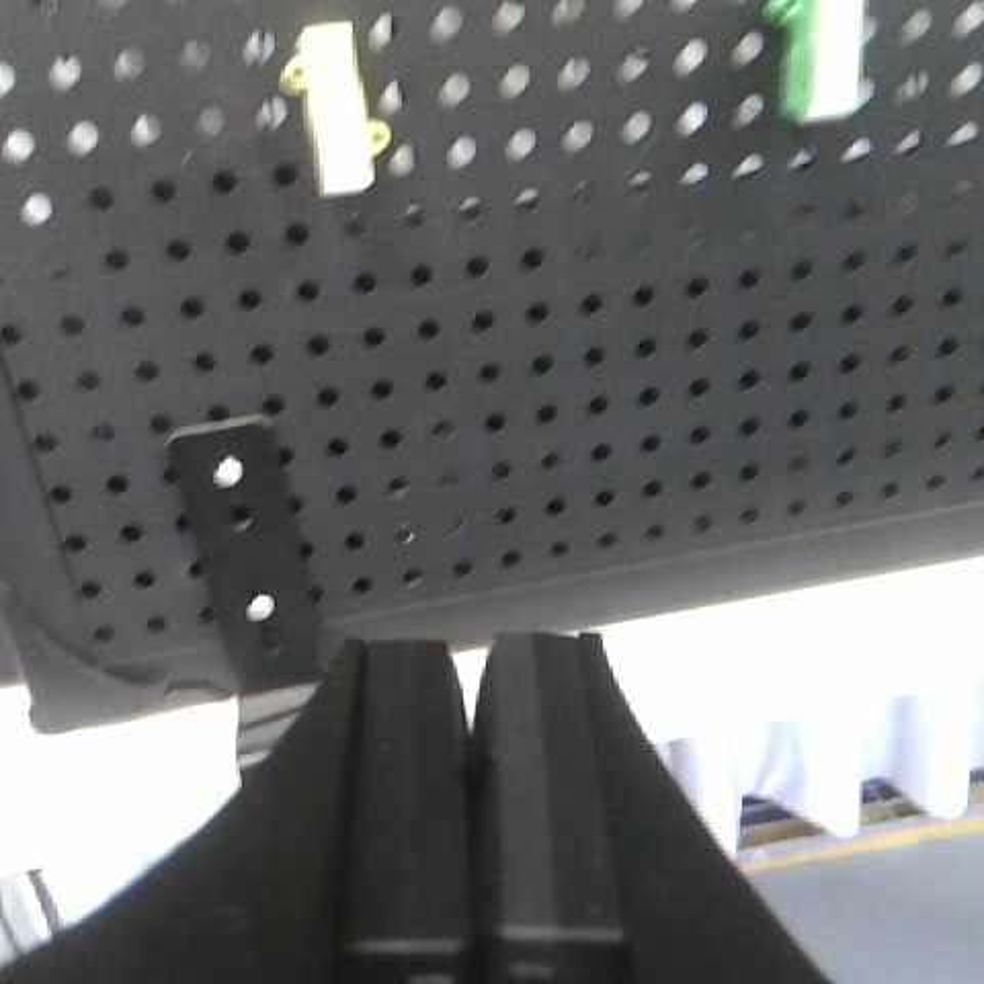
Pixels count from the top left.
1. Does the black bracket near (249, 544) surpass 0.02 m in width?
yes
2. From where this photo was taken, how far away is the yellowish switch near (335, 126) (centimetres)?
It's roughly 25.4 cm from the lens.
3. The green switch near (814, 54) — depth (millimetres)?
The green switch near (814, 54) sits about 261 mm away.
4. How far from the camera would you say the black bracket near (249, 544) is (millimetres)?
Roughly 305 mm from the viewpoint.
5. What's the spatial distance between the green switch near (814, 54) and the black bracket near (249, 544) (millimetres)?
Close to 207 mm.
